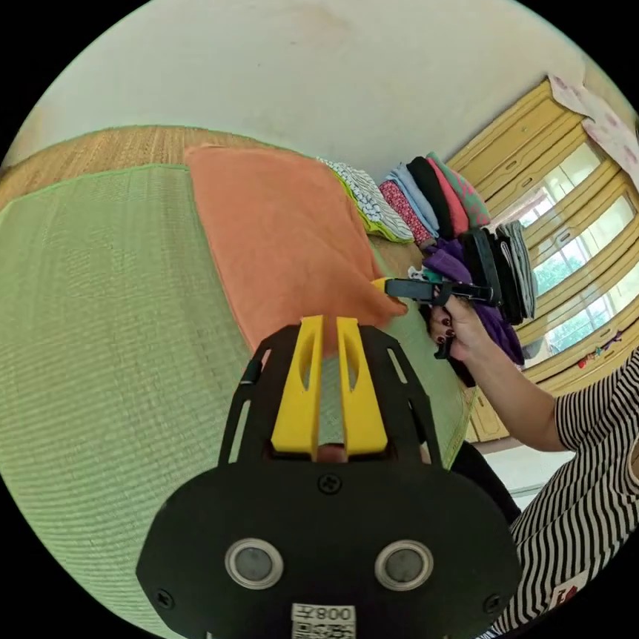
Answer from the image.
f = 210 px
Question: Can you tell how far point (x=492, y=333) is from the camera? Answer in a sentence.
Answer: In this image, the depth of point (x=492, y=333) is roughly 42.8 centimeters.

Question: how far away is point (x=411, y=273) from the camera in this shot
Answer in a sentence.
Answer: Point (x=411, y=273) sits 60.0 centimeters from the camera.

Question: How far off is point (x=212, y=306) from whoever took this picture? Answer in a sentence.
Answer: In camera coordinates, point (x=212, y=306) has a depth of 24.0 centimeters.

